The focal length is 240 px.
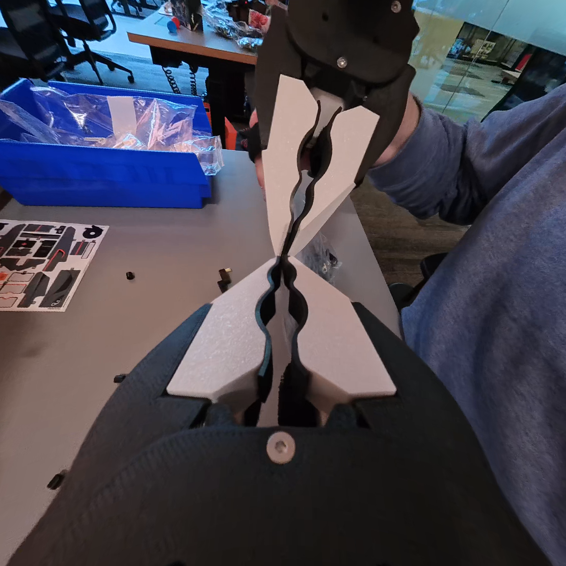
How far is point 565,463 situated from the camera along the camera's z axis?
166mm

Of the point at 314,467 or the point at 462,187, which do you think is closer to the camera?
the point at 314,467

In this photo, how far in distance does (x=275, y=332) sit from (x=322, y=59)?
0.254m

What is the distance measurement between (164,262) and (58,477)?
23.8 centimetres

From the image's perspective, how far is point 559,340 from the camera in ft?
0.585

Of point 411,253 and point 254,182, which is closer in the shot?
point 254,182

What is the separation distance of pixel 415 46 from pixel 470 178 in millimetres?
4223

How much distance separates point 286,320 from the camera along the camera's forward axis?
0.313 m

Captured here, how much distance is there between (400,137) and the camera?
9.73 inches

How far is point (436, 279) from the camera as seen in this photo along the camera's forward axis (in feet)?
0.981

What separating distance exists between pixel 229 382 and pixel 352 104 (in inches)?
6.55

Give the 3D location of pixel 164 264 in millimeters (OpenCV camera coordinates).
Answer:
(-168, -27, 337)

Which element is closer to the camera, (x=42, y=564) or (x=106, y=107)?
(x=42, y=564)

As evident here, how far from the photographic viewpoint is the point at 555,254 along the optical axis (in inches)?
7.75

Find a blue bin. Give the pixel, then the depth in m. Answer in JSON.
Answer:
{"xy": [101, 174], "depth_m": 0.336}

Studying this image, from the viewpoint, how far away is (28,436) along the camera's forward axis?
209mm

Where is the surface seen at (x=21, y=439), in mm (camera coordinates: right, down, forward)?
(-228, 136, 207)

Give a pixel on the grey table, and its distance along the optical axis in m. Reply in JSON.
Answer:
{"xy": [159, 245], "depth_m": 0.356}

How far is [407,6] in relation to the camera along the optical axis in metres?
0.130
